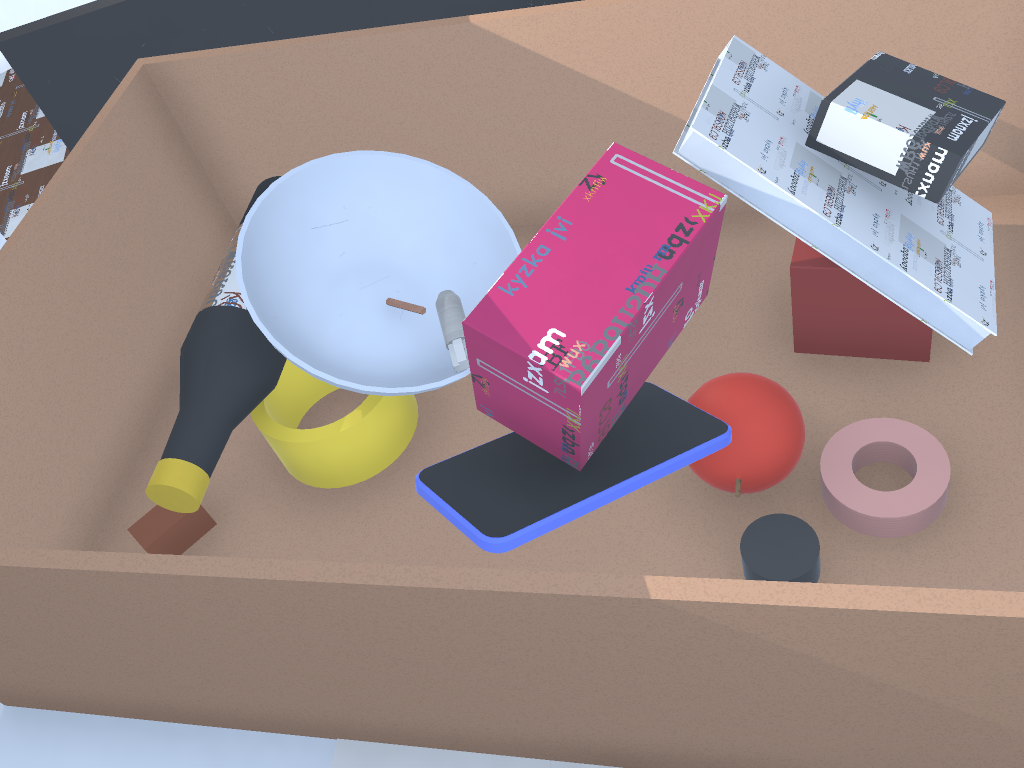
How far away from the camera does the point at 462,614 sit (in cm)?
38.0

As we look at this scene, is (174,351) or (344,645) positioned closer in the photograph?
(344,645)

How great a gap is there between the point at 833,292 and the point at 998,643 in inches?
10.87

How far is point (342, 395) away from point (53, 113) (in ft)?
1.52

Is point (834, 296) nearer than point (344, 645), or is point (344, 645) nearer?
point (344, 645)

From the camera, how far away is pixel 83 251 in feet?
2.11

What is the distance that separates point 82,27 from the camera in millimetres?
871

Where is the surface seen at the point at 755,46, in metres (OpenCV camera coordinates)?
(0.146, -0.203, 0.606)

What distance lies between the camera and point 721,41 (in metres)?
0.61

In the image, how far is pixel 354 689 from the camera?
0.46 m

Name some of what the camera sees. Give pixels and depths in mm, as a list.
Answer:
- box (593,303): 426 mm
- plug (453,327): 549 mm

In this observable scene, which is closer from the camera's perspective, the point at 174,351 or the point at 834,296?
the point at 834,296

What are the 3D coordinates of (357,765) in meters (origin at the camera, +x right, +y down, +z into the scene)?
(-0.078, 0.193, 0.510)

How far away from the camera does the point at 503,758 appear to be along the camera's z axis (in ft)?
1.62

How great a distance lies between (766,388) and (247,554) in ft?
1.06

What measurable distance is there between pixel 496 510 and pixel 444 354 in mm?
164

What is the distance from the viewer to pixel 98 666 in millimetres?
503

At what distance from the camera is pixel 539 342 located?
1.369 feet
